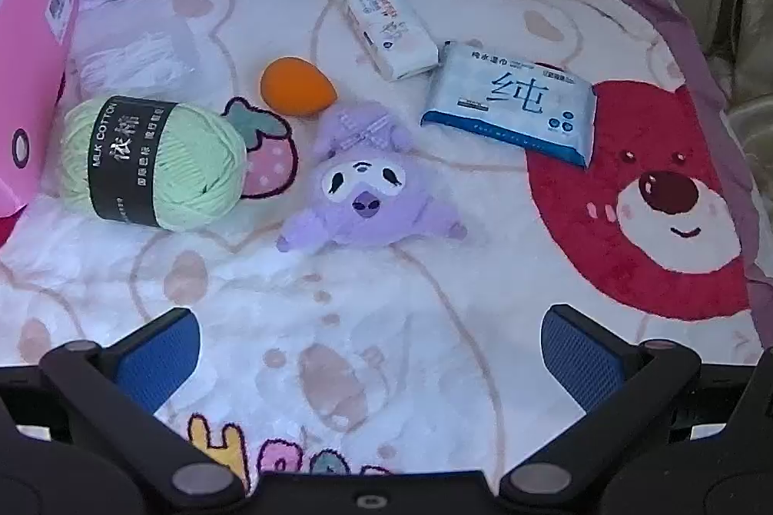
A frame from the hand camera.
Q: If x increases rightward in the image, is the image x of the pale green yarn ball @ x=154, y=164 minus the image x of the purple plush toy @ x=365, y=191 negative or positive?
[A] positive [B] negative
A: [B]
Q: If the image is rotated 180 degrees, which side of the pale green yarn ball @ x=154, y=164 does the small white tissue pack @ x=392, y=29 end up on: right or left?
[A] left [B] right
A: [A]
